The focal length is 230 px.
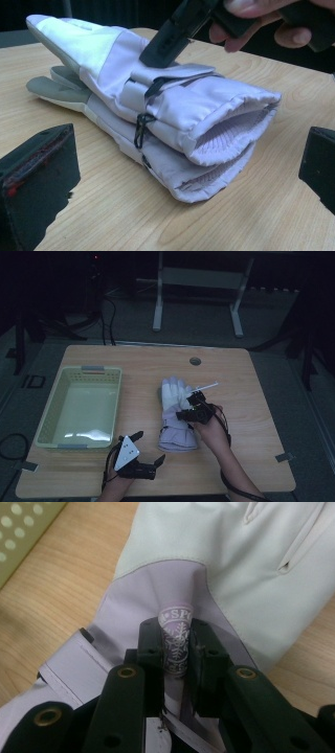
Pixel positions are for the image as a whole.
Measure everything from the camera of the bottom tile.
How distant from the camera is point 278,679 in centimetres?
15.1

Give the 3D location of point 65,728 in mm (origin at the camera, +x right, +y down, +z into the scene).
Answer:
(-23, 22, 49)

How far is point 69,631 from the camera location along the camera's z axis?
0.636 ft

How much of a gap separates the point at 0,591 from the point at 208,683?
0.243 m

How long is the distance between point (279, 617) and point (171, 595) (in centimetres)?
6.1

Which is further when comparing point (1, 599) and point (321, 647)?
point (1, 599)

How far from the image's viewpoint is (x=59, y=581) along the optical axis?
0.212 meters

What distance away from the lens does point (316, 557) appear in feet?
0.357

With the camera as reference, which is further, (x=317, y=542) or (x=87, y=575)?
(x=87, y=575)

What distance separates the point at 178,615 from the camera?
0.305 ft

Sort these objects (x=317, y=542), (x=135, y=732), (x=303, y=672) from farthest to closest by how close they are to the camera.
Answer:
(x=303, y=672) → (x=317, y=542) → (x=135, y=732)

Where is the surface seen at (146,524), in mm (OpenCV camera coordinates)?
(-9, -47, 103)

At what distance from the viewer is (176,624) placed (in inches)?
3.61

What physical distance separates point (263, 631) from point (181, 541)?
0.207ft

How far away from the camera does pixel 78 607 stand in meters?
0.198

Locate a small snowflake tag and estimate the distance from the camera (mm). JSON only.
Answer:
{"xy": [175, 639], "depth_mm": 91}

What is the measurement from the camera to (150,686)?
0.076 metres
